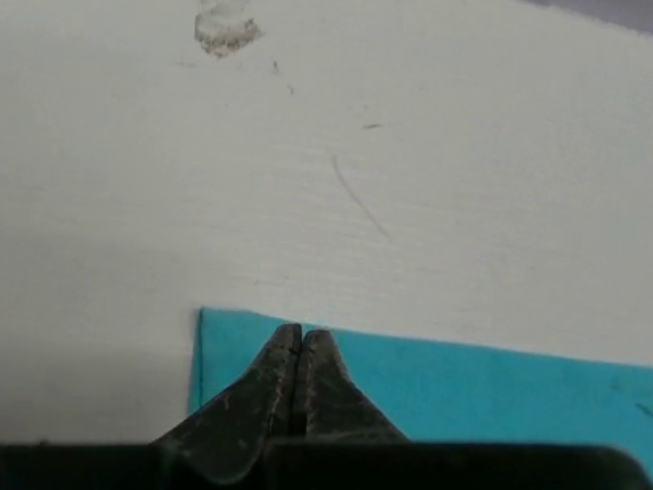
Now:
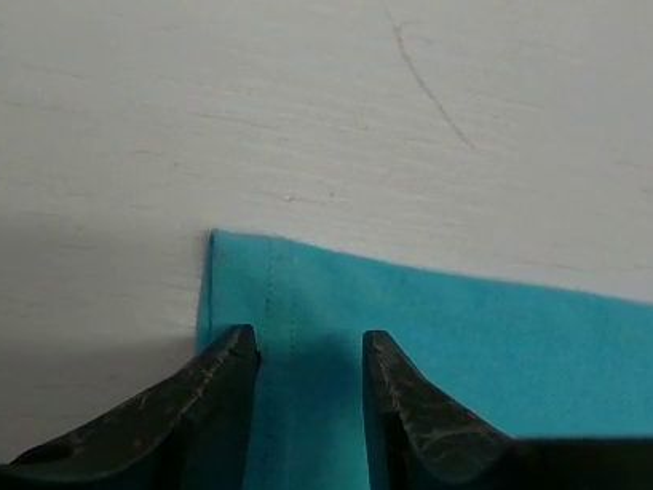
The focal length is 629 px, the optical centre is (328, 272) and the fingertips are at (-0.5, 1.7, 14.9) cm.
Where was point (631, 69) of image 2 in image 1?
[513, 179]
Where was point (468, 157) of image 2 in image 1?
[389, 247]
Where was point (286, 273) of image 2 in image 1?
[254, 337]
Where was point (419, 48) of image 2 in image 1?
[350, 170]
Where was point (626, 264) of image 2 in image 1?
[517, 324]
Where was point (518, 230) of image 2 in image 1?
[429, 301]
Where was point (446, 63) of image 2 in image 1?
[370, 180]
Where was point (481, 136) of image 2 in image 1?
[399, 232]
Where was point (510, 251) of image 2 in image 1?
[423, 316]
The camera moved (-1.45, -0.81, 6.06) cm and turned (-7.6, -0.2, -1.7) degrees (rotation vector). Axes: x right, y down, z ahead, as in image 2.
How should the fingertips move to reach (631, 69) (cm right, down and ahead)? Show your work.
In image 1: (513, 179)
Lens distortion: small
Corrected for the turn = (513, 179) rotated by (7.6, 0.2, 1.7) degrees = (525, 97)
Disparity in x = 525 − 631 = -106 px
Pixels from centre = 525 − 328 = 197 px
Depth = (focal length × move right − pixels from centre × move ahead) ÷ disparity = (629 × (-1.45) − 197 × 6.06) ÷ (-106) = (-912.05 − 1193.82) ÷ (-106) = -2105.87 ÷ (-106) = 19.9 cm
Right of the camera ≈ 9.7 cm
Down from the camera ≈ -6.5 cm
From the fingertips = (right, down, depth) − fingertips = (9.7, -6.5, 19.9) − (-0.5, 1.7, 14.9) = (10.2, -8.2, 5.0) cm
Between the fingers? no
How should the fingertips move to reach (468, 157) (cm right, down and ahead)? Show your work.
In image 1: (389, 247)
Lens distortion: small
Corrected for the turn = (389, 247) rotated by (7.6, 0.2, 1.7) degrees = (394, 164)
Disparity in x = 394 − 468 = -74 px
Pixels from centre = 394 − 328 = 66 px
Depth = (focal length × move right − pixels from centre × move ahead) ÷ disparity = (629 × (-1.45) − 66 × 6.06) ÷ (-74) = (-912.05 − 399.96) ÷ (-74) = -1312.01 ÷ (-74) = 17.7 cm
Right of the camera = (x − centre x) × depth ÷ focal length = (468 − 328) × 17.7 ÷ 629 = 3.9 cm
Down from the camera = (y − centre y) × depth ÷ focal length = (157 − 272) × 17.7 ÷ 629 = -3.2 cm
From the fingertips = (right, down, depth) − fingertips = (3.9, -3.2, 17.7) − (-0.5, 1.7, 14.9) = (4.4, -4.9, 2.8) cm
Between the fingers? no
